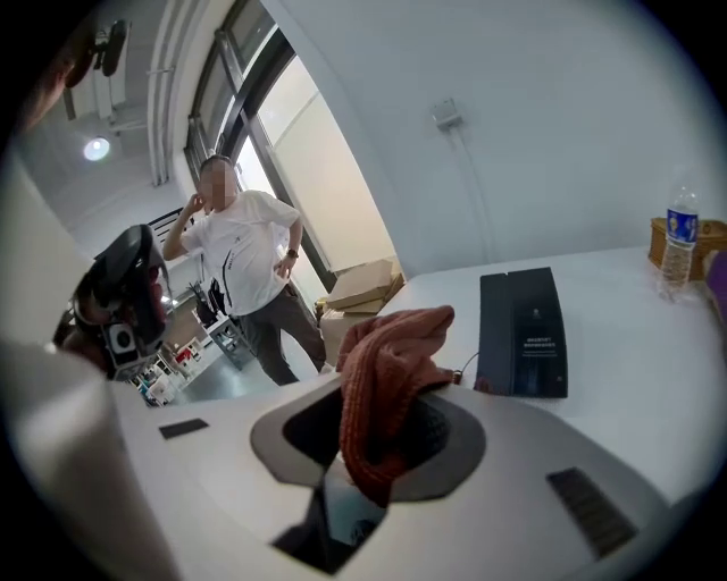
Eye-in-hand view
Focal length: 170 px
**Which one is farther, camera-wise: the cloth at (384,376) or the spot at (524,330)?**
spot at (524,330)

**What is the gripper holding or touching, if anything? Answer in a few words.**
a reddish-brown cloth

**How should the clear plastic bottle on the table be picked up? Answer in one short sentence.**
Grip it gently around the middle and keep it upright so that it doesn't get crushed.

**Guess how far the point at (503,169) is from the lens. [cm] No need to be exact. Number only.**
36

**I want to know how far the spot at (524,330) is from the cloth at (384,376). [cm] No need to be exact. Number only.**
23

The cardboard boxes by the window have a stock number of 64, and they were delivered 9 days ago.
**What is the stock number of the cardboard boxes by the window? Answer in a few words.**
stock number 64

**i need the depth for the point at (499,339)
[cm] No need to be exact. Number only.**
19

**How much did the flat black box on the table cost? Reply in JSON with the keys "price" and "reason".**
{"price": null, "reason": "The photo can't show what the black box cost."}

